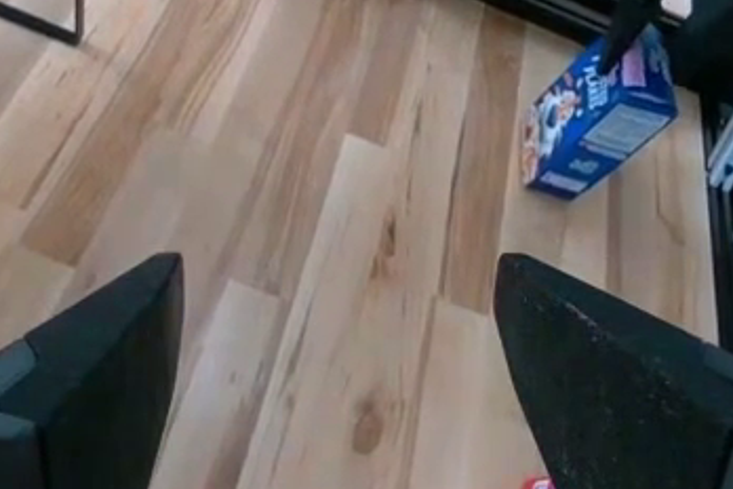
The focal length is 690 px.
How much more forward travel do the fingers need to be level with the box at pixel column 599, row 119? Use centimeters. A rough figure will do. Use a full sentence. Along the tool axis, the box at pixel column 599, row 119 sits beyond the tool tip by 34 centimetres.
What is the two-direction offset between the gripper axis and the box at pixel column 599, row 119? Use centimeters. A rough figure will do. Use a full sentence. To center the box at pixel column 599, row 119 on the tool axis, the gripper moves 20 centimetres right and 7 centimetres down.
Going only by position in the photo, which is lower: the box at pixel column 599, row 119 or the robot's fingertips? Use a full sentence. The robot's fingertips are lower in the photo.
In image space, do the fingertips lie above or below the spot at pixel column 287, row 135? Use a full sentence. In the photo, the fingertips are below the spot at pixel column 287, row 135.
